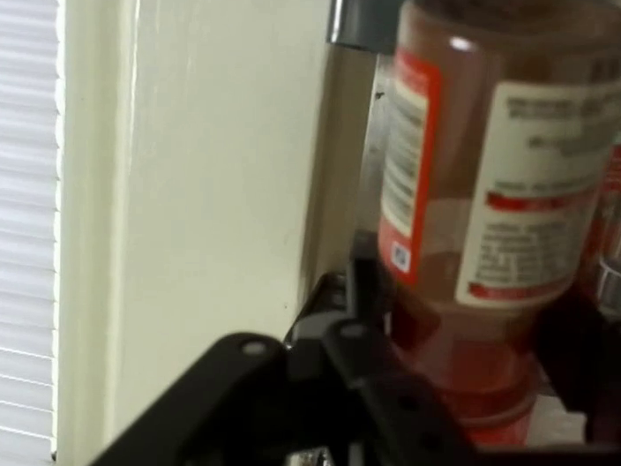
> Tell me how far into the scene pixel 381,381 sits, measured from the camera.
Roughly 10.2 centimeters from the viewpoint.
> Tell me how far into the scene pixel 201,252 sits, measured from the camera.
Roughly 29.5 centimeters from the viewpoint.
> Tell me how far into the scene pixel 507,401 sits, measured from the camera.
Roughly 14.9 centimeters from the viewpoint.
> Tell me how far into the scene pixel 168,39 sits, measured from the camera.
Roughly 27.1 centimeters from the viewpoint.
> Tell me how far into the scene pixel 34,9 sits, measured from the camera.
Roughly 38.6 centimeters from the viewpoint.
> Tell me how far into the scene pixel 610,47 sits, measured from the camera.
Roughly 11.2 centimeters from the viewpoint.
